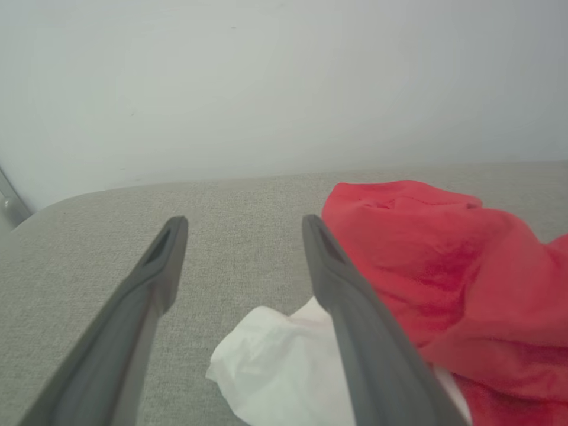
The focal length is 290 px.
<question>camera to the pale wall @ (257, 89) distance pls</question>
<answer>Depth: 49.3 cm.</answer>
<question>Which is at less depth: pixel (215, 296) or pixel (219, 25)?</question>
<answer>Pixel (215, 296), I think.</answer>
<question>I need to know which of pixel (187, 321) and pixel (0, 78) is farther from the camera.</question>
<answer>Pixel (0, 78) is further.</answer>
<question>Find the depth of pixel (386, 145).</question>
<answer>Roughly 55.9 cm.</answer>
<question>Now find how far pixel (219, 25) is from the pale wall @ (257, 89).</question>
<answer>It's about 11.4 cm.</answer>
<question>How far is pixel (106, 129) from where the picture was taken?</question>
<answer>Estimated at 52.9 cm.</answer>
